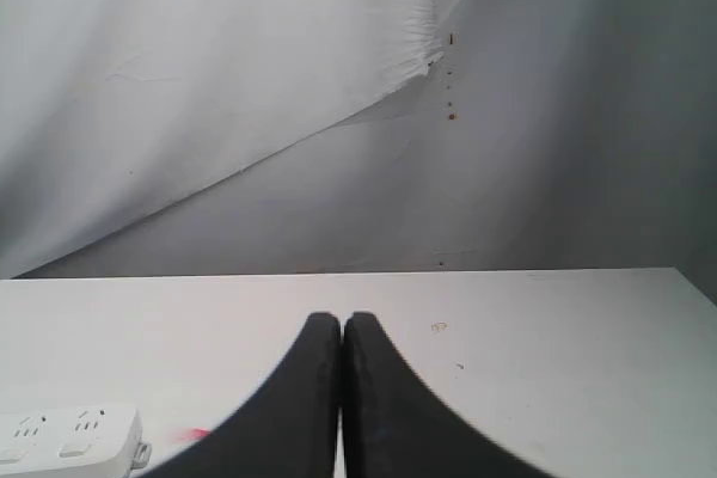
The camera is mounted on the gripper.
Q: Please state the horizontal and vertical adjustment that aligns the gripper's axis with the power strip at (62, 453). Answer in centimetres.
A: The in-plane displacement from the gripper axis to the power strip at (62, 453) amounts to 18 cm to the left and 21 cm down.
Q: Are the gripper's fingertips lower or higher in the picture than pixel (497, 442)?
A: In the picture, the gripper's fingertips appear higher than pixel (497, 442).
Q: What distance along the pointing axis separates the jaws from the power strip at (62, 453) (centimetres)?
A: Roughly 22 cm.
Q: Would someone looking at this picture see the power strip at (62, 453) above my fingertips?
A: No.
